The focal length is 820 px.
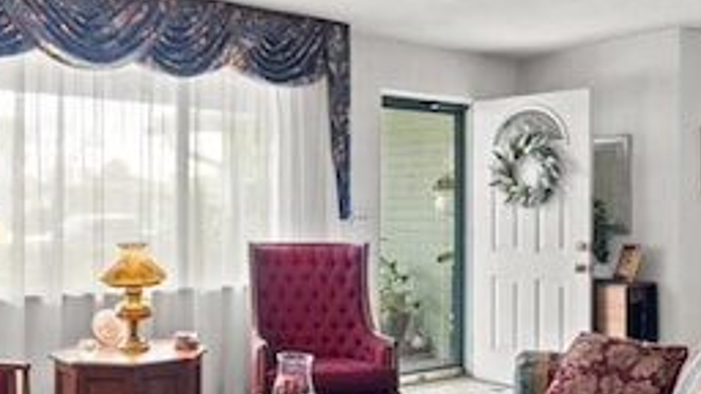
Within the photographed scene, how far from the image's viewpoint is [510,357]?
562 centimetres

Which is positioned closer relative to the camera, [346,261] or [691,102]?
[346,261]

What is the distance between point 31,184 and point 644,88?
394 centimetres

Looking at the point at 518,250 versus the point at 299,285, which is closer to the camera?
the point at 299,285

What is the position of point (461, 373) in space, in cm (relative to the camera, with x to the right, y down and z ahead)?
(79, 128, 598)

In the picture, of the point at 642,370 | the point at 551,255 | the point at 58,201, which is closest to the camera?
the point at 642,370

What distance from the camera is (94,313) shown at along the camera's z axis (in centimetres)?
414

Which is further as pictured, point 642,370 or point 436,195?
point 436,195

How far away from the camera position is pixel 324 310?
4423 millimetres

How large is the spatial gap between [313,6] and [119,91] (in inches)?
47.6

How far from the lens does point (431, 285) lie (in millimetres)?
6311

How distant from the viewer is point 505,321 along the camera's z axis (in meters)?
5.68

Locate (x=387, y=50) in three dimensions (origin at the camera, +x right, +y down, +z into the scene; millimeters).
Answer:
(238, -977, 5524)

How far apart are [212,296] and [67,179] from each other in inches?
42.2

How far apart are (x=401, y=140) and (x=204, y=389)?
268cm

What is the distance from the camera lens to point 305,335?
4.37m

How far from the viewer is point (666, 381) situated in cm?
300

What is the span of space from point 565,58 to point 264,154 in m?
2.52

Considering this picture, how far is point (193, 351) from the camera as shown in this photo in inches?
148

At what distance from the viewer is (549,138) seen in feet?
18.0

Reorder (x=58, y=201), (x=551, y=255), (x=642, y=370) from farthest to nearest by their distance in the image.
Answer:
(x=551, y=255), (x=58, y=201), (x=642, y=370)

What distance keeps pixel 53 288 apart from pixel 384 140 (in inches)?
119

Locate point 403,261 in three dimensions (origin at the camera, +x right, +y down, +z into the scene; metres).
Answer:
(0.41, 0.50, 6.42)
